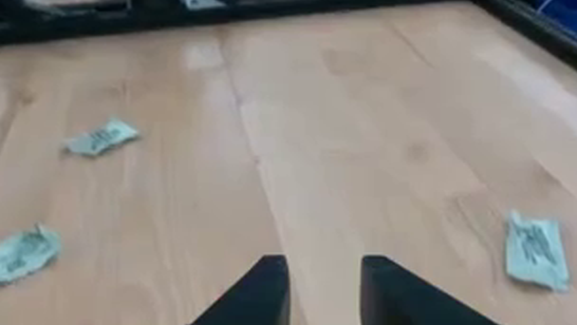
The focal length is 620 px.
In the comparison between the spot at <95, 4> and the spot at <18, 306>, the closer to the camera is the spot at <18, 306>.
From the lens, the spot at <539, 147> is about 44.3 centimeters away.
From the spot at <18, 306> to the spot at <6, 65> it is 36.7 centimeters.
